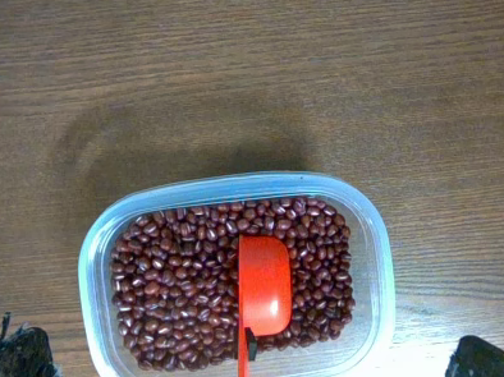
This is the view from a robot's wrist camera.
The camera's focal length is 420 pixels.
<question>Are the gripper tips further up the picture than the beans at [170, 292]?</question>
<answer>no</answer>
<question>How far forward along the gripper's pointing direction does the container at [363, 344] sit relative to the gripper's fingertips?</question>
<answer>105 mm</answer>
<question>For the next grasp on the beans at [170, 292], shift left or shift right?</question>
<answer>left</answer>
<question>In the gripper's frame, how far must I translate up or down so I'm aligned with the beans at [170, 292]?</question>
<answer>down 68 mm</answer>
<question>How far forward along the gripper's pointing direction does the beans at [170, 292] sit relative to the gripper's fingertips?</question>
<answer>114 mm</answer>
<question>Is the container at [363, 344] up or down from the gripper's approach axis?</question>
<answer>down</answer>
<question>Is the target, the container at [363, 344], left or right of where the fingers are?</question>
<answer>right</answer>
